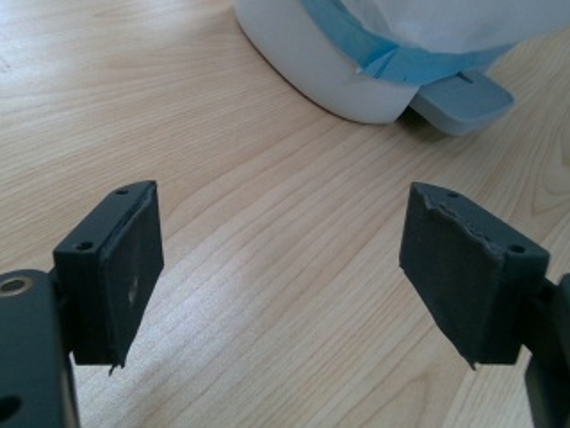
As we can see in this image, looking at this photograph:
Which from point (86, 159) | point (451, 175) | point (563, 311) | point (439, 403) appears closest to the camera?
point (563, 311)

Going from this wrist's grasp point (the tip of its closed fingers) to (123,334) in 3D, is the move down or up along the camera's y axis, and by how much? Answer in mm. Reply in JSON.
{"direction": "down", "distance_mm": 23}

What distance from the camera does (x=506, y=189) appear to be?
0.25 metres

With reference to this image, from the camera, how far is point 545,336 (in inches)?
2.82

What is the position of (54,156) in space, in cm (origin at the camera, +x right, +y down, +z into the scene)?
(-11.3, -2.8, 18.1)

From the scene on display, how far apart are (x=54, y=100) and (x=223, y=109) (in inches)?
3.67

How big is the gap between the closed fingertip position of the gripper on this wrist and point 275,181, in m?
0.10

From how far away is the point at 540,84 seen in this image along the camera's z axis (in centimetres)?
35.4

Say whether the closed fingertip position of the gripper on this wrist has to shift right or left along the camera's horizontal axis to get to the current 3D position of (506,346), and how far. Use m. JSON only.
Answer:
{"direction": "right", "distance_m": 0.043}

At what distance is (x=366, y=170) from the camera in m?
0.23

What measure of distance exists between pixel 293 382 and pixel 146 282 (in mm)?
81

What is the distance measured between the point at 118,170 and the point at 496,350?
17.0 cm

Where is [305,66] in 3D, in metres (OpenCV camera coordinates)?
(0.012, -0.092, 0.242)

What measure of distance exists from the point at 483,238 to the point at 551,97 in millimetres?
340

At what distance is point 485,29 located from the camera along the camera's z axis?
0.605 ft

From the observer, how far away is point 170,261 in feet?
0.54

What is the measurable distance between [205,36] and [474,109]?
18.5 centimetres

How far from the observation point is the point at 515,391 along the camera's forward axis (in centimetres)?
17.0

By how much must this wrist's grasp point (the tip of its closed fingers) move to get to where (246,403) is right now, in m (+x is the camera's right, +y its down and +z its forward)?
(-0.016, 0.067, 0.028)

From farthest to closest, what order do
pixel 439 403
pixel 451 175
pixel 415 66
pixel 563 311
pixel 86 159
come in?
1. pixel 451 175
2. pixel 415 66
3. pixel 86 159
4. pixel 439 403
5. pixel 563 311

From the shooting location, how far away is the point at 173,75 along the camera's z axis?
0.781ft

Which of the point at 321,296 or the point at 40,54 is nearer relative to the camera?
the point at 321,296

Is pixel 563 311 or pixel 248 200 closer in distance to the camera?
pixel 563 311

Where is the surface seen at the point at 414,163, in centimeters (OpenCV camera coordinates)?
(7.9, -3.1, 24.5)

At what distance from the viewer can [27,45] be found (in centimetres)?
22.1

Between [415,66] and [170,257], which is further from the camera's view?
[415,66]

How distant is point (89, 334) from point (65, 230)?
0.343ft
